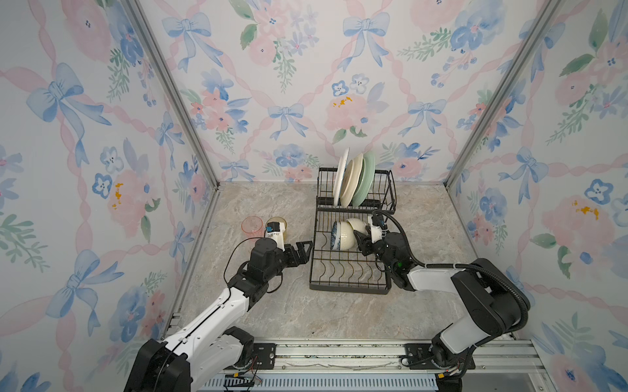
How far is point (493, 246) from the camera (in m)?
0.95
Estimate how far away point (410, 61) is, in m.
0.84
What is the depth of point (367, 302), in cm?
86.3
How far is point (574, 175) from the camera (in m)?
0.66
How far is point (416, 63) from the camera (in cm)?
84.8
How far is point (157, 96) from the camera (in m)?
0.84
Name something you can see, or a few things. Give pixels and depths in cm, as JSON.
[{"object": "blue floral bowl", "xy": [335, 240], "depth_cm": 90.6}, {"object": "aluminium base rail", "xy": [503, 356], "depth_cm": 77.3}]
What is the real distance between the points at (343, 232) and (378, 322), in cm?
32.5
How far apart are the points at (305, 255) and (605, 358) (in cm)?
76.8
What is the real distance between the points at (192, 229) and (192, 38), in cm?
71.4
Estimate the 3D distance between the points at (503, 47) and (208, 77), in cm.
101.0
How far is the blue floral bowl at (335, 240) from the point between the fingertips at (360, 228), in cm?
10.3
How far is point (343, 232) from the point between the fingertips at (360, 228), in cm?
6.5
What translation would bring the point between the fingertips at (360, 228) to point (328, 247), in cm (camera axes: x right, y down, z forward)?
-11.7, 8.3, 7.3
